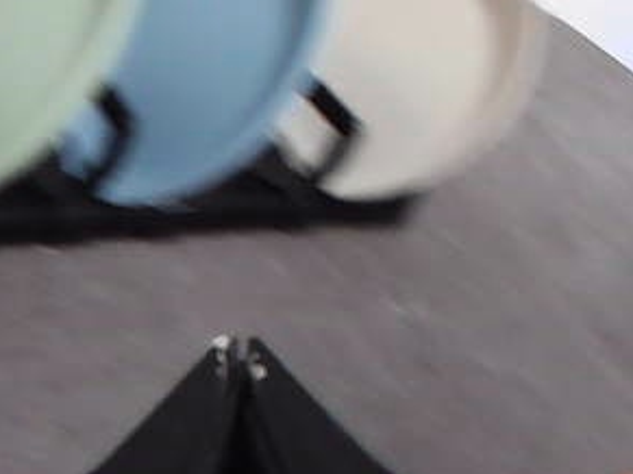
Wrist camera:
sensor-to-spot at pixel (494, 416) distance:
0.553m
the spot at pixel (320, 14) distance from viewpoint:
0.492m
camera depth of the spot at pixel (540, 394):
0.585m
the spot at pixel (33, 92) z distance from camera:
0.457m
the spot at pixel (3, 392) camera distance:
0.424m
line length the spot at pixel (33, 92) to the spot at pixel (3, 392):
0.140m
